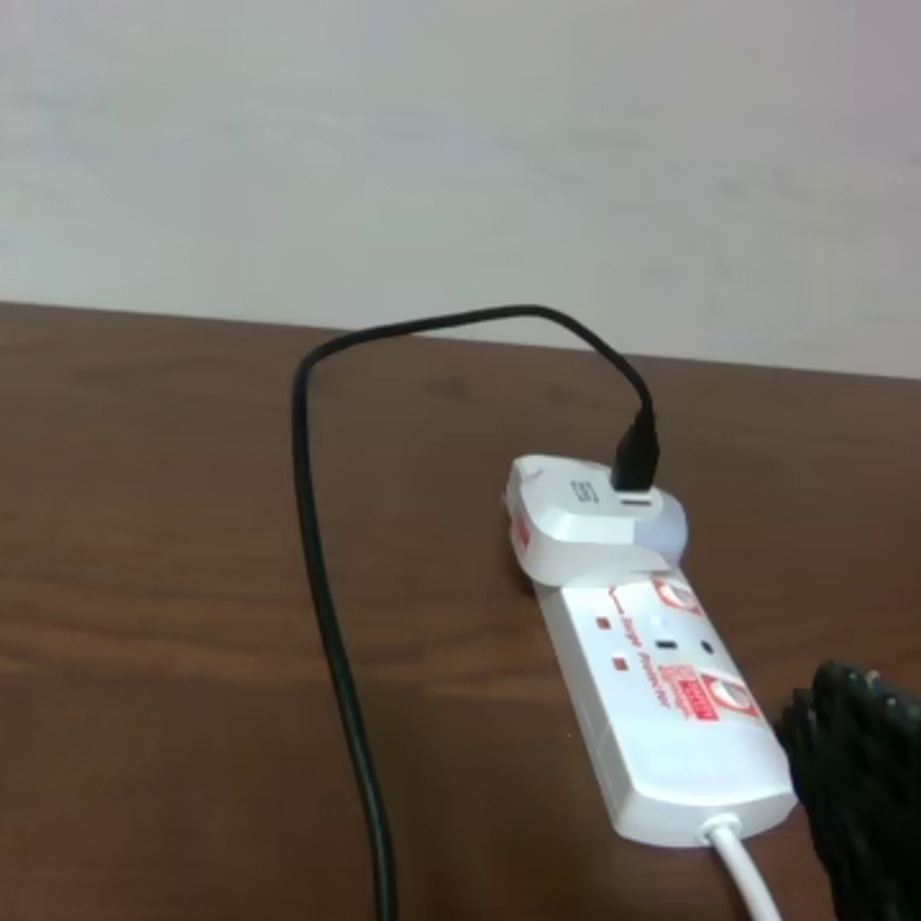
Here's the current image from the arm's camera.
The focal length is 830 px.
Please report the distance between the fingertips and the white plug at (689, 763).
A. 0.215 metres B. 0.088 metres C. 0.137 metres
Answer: A. 0.215 metres
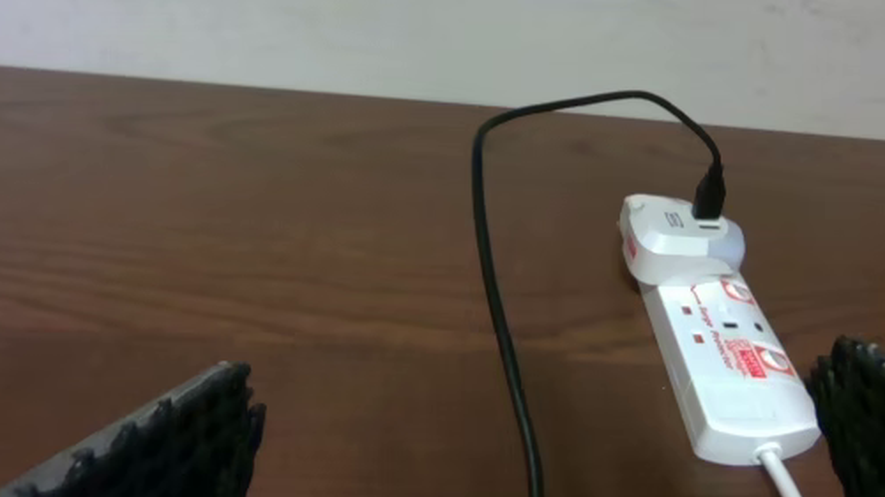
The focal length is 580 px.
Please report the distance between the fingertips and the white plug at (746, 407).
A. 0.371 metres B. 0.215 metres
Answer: B. 0.215 metres
